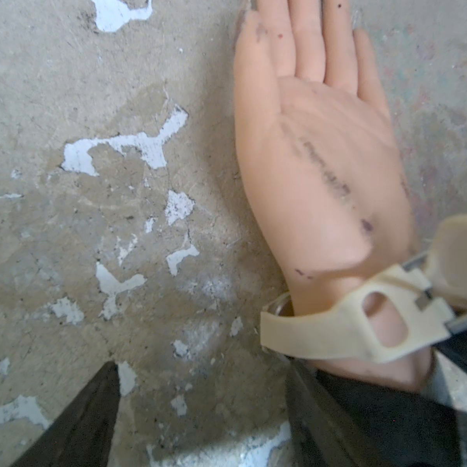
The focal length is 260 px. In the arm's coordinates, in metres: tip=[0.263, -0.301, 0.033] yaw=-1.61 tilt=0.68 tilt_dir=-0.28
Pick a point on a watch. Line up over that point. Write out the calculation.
Watch: at (341, 330)
Spot straight below the gripper: (196, 359)
Gap right in the image ≈ 0.037 m
Gap up in the image ≈ 0.018 m
Image right, in the arm's axes = (cos(yaw), sin(yaw)) = (cos(-1.61), sin(-1.61)) = (-0.039, -0.999)
Image up, in the arm's axes = (-sin(yaw), cos(yaw)) = (0.999, -0.039)
Move = gap right * image right + gap up * image up = 0.037 * (-0.039, -0.999) + 0.018 * (0.999, -0.039) = (0.017, -0.038) m
New position = tip + move = (0.263, -0.301) + (0.017, -0.038) = (0.280, -0.339) m
Length of the move = sqrt(0.017^2 + (-0.038)^2) = 0.042 m
Lined up before the move (within 0.02 m)? 0.042 >= 0.02, so no
